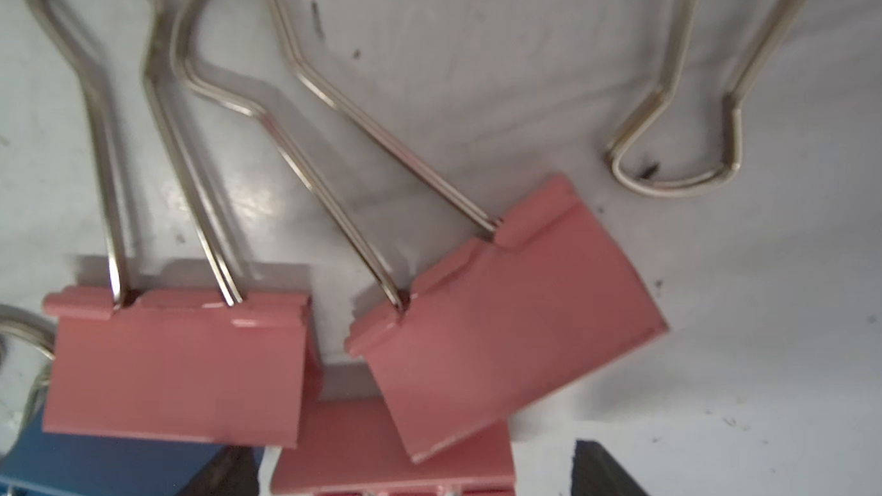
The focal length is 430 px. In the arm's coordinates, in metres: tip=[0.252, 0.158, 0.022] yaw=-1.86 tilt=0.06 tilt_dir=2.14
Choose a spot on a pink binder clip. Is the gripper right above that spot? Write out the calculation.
Pink binder clip: at (350, 466)
Spot straight below the gripper: (415, 465)
Offset right in the picture ≈ -0.013 m
Offset up in the picture ≈ 0.005 m
Picture right, in the arm's axes = (cos(yaw), sin(yaw)) = (cos(-1.86), sin(-1.86)) = (-0.285, -0.958)
Picture up, in the arm's axes = (-sin(yaw), cos(yaw)) = (0.958, -0.285)
Move = offset right · picture right + offset up · picture up = -0.013 · (-0.285, -0.958) + 0.005 · (0.958, -0.285) = (0.008, 0.011) m
New position = tip + move = (0.252, 0.158) + (0.008, 0.011) = (0.260, 0.169) m
Distance to move = √(0.008² + 0.011²) = 0.014 m
Lined up (within 0.02 m)? 0.014 < 0.02, so yes
